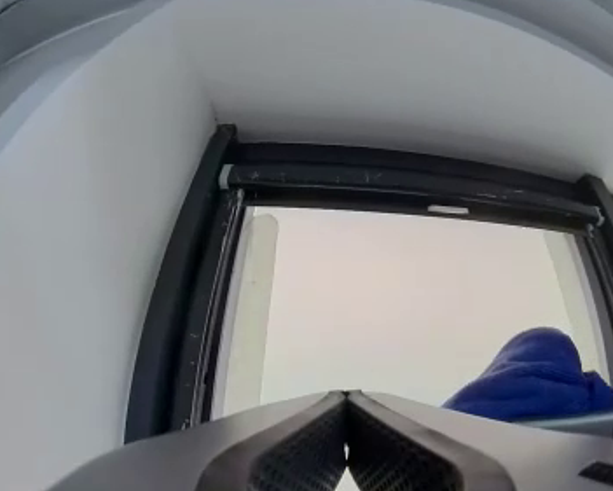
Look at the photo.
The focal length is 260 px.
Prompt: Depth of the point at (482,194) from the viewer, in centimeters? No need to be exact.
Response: 41 centimeters

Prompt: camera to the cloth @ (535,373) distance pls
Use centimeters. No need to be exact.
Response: 10 centimeters

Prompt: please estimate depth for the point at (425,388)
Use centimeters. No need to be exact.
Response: 36 centimeters

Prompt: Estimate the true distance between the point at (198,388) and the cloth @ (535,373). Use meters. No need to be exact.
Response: 0.36 meters

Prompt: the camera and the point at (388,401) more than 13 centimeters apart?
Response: No

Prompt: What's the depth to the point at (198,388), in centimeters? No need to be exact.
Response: 31 centimeters

